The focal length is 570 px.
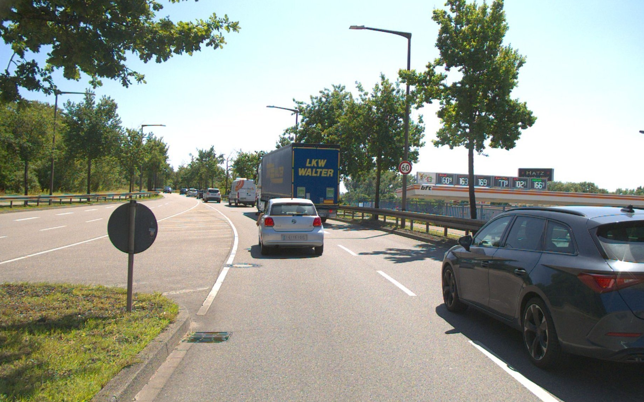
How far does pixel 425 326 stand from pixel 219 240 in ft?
43.7

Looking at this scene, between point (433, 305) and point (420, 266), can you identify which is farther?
point (420, 266)

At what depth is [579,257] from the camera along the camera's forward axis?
16.1 feet

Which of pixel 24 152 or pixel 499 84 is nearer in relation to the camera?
pixel 499 84

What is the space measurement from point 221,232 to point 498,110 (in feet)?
37.3

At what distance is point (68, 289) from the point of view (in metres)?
8.52

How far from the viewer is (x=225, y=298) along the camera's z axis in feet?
28.9

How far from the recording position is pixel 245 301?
28.2ft

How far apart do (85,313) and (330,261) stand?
769cm

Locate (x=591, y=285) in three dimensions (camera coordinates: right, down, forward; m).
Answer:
(2.19, 0.66, 4.60)

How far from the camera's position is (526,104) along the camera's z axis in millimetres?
19022

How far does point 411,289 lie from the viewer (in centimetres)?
975

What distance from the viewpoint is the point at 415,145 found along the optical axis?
29958 mm

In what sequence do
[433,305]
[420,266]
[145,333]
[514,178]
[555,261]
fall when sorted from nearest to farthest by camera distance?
1. [555,261]
2. [145,333]
3. [433,305]
4. [420,266]
5. [514,178]

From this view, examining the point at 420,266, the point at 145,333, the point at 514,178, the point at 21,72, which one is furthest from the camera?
the point at 514,178

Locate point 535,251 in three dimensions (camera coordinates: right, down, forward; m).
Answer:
(2.18, 0.49, 5.76)

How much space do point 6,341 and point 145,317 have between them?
1427 millimetres

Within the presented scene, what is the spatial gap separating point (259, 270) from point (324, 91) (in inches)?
1243

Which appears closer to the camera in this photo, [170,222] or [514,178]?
[170,222]

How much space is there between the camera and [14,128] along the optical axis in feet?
130

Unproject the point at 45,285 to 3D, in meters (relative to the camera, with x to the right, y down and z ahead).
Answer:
(-4.20, 1.23, 8.73)

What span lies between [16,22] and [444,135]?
1509cm

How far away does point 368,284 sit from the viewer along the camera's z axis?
1008cm
